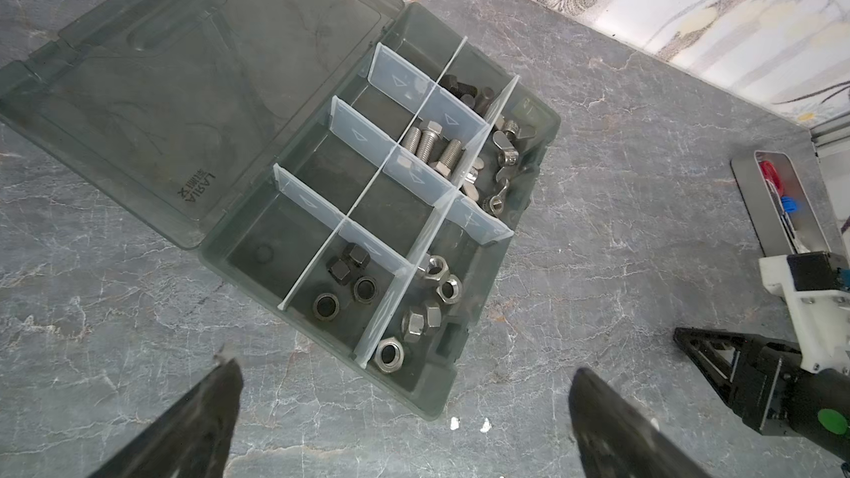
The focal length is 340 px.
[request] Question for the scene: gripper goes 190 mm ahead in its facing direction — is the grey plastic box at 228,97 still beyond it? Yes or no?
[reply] yes
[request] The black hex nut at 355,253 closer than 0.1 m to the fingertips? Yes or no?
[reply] no
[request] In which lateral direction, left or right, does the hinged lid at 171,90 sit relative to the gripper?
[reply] left
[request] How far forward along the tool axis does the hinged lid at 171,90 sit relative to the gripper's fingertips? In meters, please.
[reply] 0.239 m
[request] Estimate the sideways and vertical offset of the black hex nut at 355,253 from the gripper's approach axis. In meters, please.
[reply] left: 0.038 m, down: 0.080 m
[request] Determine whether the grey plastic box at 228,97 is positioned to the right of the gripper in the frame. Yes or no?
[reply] no
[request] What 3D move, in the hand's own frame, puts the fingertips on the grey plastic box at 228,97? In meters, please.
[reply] left: 0.157 m, up: 0.022 m, forward: 0.249 m
